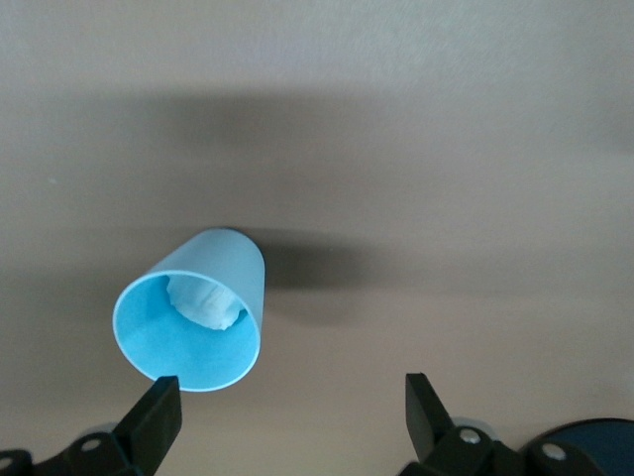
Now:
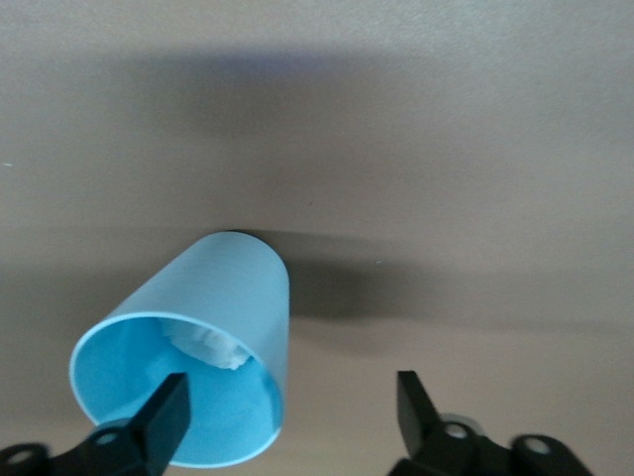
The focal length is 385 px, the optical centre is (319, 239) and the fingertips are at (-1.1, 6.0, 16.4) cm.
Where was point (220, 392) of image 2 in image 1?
[215, 345]
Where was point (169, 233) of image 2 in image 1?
[173, 231]
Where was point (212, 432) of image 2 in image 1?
[209, 369]
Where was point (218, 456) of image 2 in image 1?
[214, 382]
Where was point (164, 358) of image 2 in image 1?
[173, 318]
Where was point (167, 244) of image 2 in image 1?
[171, 239]
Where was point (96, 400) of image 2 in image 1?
[131, 345]
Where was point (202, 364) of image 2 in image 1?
[200, 327]
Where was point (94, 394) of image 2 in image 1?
[130, 342]
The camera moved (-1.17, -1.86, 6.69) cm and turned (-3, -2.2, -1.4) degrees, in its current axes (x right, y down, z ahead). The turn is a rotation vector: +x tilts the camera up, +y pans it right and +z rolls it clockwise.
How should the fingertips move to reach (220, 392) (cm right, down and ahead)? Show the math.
Same point in image 1: (215, 345)
Lens distortion: small
Without the rotation = (215, 345) rotated by (3, 2.2, 1.4) degrees = (230, 320)
Disparity in y = 320 − 392 = -72 px
Pixels from centre = 320 − 239 = 81 px
Depth = (focal length × move down − pixels from centre × move ahead) ÷ disparity = (385 × (-1.86) − 81 × 6.69) ÷ (-72) = (-716.1 − 541.89) ÷ (-72) = -1257.99 ÷ (-72) = 17.5 cm
Right of the camera = (x − centre x) × depth ÷ focal length = (220 − 319) × 17.5 ÷ 385 = -4.5 cm
Down from the camera = (y − centre y) × depth ÷ focal length = (392 − 239) × 17.5 ÷ 385 = 7.0 cm
Offset = (right, down, depth) − fingertips = (-4.5, 7.0, 17.5) − (-1.1, 6.0, 16.4) = (-3.4, 1.0, 1.1) cm
Is that point where the fingertips would close? maybe
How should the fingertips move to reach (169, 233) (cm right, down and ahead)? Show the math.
Same point in image 1: (173, 231)
Lens distortion: small
Without the rotation = (173, 231) rotated by (3, 2.2, 1.4) degrees = (190, 208)
Disparity in y = 208 − 233 = -25 px
Pixels from centre = 208 − 239 = -31 px
Depth = (focal length × move down − pixels from centre × move ahead) ÷ disparity = (385 × (-1.86) − (-31) × 6.69) ÷ (-25) = (-716.1 − (-207.39)) ÷ (-25) = -508.71 ÷ (-25) = 20.3 cm
Right of the camera = (x − centre x) × depth ÷ focal length = (169 − 319) × 20.3 ÷ 385 = -7.9 cm
Down from the camera = (y − centre y) × depth ÷ focal length = (233 − 239) × 20.3 ÷ 385 = -0.3 cm
Offset = (right, down, depth) − fingertips = (-7.9, -0.3, 20.3) − (-1.1, 6.0, 16.4) = (-6.8, -6.3, 3.9) cm
Is that point where the fingertips would close? no
